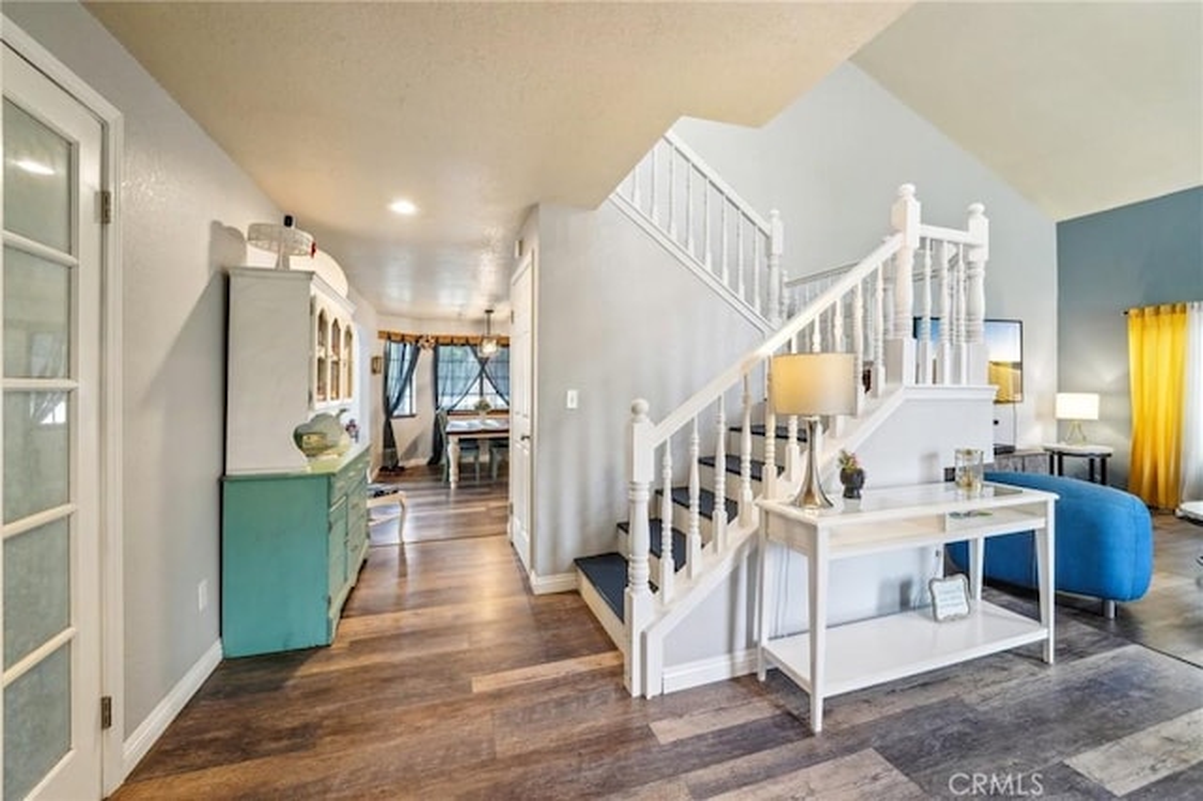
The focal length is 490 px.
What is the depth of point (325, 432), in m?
2.443
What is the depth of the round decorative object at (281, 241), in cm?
250.8
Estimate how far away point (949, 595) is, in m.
2.316
